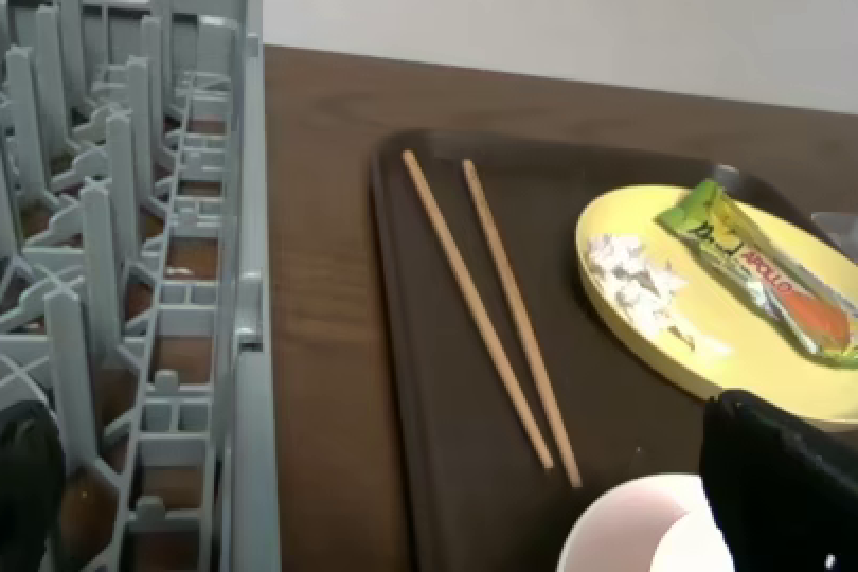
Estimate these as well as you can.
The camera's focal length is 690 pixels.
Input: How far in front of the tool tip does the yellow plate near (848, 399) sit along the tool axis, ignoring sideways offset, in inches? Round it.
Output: 7 in
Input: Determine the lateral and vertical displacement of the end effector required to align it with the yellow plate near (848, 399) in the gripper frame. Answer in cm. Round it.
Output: right by 24 cm, down by 17 cm
